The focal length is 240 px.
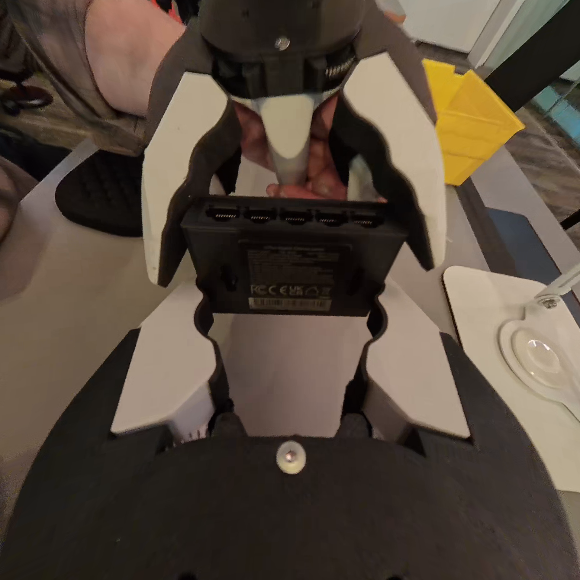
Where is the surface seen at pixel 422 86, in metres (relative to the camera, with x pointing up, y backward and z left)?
(0.083, -0.099, -0.054)

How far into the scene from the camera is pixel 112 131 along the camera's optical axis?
0.262m

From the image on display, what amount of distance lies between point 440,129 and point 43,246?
1.654 feet

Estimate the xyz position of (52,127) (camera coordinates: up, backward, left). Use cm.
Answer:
(97.1, -145.2, 141.6)

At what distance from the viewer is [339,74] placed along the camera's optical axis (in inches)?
4.37

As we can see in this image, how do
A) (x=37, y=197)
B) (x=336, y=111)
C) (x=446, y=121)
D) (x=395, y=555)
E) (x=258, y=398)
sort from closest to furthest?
(x=395, y=555)
(x=336, y=111)
(x=258, y=398)
(x=37, y=197)
(x=446, y=121)

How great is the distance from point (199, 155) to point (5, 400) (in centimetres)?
22.8

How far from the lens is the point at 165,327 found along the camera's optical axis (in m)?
0.087

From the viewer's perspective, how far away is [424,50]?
11.895 ft

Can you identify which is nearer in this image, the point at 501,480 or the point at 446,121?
the point at 501,480

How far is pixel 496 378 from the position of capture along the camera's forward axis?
24.4cm

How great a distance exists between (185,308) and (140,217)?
0.225 meters

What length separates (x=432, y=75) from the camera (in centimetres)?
44.8

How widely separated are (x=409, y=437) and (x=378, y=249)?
6.4 centimetres

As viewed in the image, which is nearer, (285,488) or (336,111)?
(285,488)

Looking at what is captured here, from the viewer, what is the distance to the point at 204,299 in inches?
4.00

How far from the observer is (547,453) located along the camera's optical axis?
0.214 metres

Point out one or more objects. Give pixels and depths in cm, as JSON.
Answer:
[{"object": "switch", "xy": [288, 260], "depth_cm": 10.1}, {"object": "yellow bin", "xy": [470, 125], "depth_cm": 33.6}, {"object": "grey worktop", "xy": [78, 298], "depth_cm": 22.2}]
